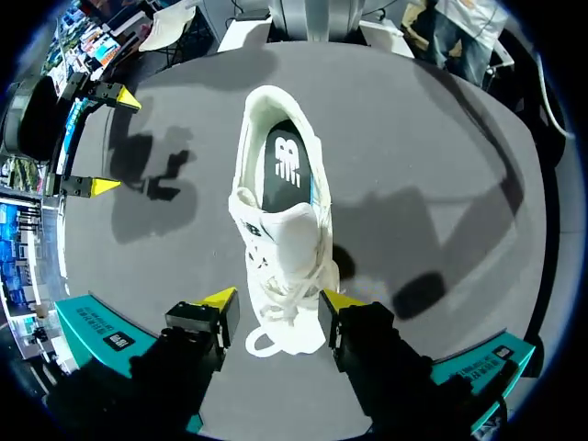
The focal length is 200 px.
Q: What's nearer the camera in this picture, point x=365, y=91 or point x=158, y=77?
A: Point x=365, y=91.
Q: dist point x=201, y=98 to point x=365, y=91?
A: 0.289 m.
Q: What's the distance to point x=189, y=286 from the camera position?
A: 0.263 m.
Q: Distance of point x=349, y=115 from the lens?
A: 0.251 m.
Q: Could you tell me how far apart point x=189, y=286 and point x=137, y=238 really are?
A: 0.145 m.
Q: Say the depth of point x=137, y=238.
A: 0.282 m.
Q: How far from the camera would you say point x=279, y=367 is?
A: 0.239 m.
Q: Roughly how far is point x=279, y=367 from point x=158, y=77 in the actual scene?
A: 0.674 m.
